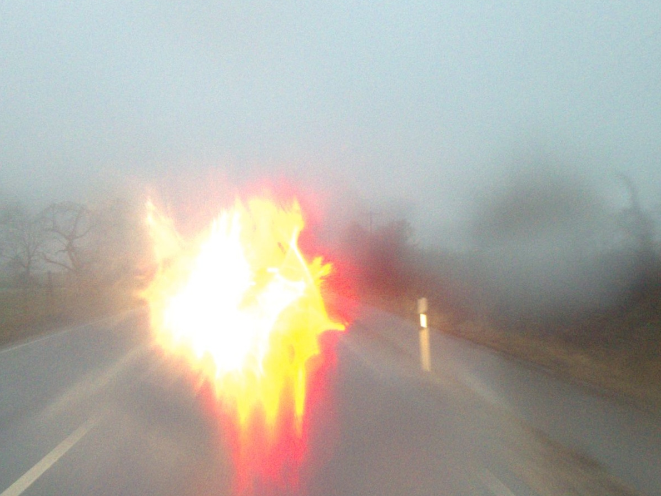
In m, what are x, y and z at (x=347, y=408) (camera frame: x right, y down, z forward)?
(0.18, 1.69, 9.84)

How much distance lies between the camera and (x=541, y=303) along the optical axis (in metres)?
21.6

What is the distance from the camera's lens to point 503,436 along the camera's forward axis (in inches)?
345

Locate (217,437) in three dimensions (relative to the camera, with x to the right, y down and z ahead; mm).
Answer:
(-998, 1605, 7892)

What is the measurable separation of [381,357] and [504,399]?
489 centimetres

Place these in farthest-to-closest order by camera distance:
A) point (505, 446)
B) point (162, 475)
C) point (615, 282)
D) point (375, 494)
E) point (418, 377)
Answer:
point (615, 282), point (418, 377), point (505, 446), point (162, 475), point (375, 494)

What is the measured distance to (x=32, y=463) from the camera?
6496 mm

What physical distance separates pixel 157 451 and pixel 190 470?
0.66 metres

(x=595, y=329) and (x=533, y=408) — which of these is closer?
(x=533, y=408)

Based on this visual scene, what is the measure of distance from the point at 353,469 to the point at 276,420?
13456 millimetres

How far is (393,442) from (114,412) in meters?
3.14

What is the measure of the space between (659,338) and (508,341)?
673cm

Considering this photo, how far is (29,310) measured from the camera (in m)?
34.7

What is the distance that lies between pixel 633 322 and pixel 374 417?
30.2 feet

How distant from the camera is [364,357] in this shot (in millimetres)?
15317

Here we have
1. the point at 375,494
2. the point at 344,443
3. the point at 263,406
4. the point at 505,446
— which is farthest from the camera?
the point at 263,406

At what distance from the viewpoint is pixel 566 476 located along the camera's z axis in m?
7.16

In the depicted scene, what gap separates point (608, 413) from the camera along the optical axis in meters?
10.8

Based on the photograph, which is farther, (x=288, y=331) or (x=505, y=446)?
(x=288, y=331)

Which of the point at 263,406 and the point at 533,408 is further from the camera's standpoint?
the point at 263,406

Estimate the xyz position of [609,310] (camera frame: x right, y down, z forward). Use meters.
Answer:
(5.35, 1.14, 17.49)

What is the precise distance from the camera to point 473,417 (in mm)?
9791

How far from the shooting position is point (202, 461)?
6.95 metres
